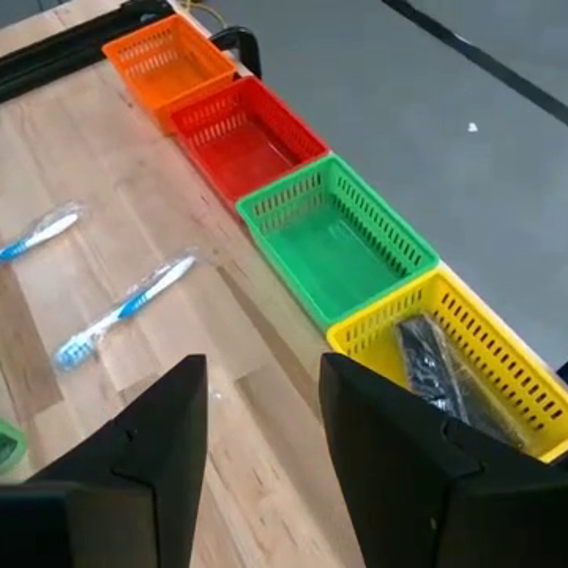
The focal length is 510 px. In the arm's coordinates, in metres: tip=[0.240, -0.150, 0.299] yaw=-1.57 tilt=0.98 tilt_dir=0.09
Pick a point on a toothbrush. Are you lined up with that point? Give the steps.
Toothbrush: pixel (78, 349)
Where the gripper would land, going straight down: (297, 561)
Gap right in the picture ≈ -0.184 m
Gap up in the picture ≈ 0.170 m
Picture right, in the arm's axes = (cos(yaw), sin(yaw)) = (cos(-1.57), sin(-1.57)) = (0.001, -1.000)
Picture up, in the arm's axes = (-sin(yaw), cos(yaw)) = (1.000, 0.001)
Move = gap right × picture right + gap up × picture up = -0.184 × (0.001, -1.000) + 0.170 × (1.000, 0.001) = (0.170, 0.184) m
New position = tip + move = (0.240, -0.150) + (0.170, 0.184) = (0.410, 0.034) m
Length of the move = √(0.170² + 0.184²) = 0.251 m
Lined up (within 0.02 m)? 0.251 ≥ 0.02, so no
